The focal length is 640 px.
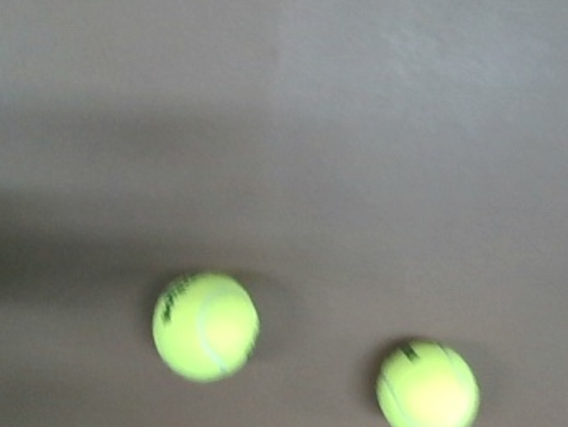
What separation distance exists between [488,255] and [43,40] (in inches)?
12.94

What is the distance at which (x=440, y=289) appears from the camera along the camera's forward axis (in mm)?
445

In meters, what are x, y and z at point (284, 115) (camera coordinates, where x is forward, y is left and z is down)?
(0.424, -0.001, -0.065)

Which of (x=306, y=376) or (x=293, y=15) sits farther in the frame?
(x=306, y=376)

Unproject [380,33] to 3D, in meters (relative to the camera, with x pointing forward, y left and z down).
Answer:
(0.413, -0.063, -0.118)

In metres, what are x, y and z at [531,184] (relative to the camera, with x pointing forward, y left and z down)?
(0.430, -0.173, -0.020)

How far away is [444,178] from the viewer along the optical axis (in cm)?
43.0

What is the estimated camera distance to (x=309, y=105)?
0.423 metres

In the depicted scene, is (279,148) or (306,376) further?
(306,376)

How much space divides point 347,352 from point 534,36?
0.832ft

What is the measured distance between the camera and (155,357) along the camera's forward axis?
457mm

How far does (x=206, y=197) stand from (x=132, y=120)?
0.069 meters

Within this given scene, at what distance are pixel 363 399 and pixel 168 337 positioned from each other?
0.517ft

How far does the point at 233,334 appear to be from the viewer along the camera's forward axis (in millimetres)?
396

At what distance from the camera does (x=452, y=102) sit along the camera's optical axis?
0.420 metres

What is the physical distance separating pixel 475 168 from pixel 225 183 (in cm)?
17.1

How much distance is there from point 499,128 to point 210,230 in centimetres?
20.9

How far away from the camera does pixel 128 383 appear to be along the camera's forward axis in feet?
1.514

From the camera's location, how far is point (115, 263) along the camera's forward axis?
0.445 m

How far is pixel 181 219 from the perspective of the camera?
43.8cm
